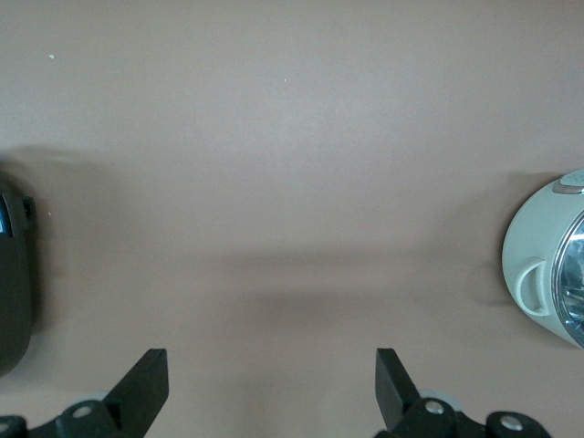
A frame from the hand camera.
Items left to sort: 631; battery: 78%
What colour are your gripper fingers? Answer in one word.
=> Black
Distance of the pot near column 548, row 274 from the lens, in centimeters? Just the number.
=> 43.1
am i right that the spot at pixel column 248, row 416 is further from camera than the spot at pixel column 542, row 46
=> Yes.
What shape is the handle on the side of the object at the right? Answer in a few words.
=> A curved loop
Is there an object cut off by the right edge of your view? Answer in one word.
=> Yes
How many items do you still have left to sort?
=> I have 631 items left to sort.
